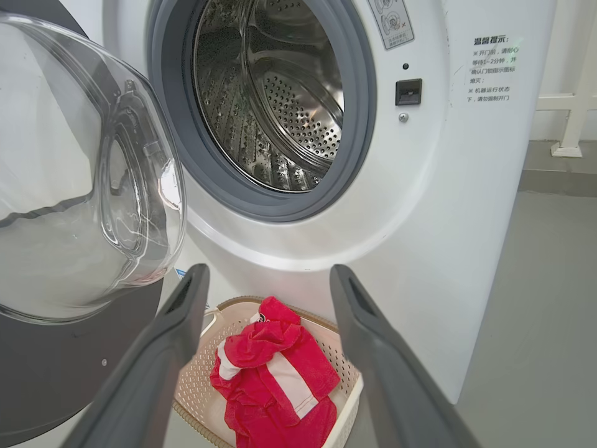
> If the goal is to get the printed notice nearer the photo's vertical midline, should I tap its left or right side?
Right.
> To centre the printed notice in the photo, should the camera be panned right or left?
Right.
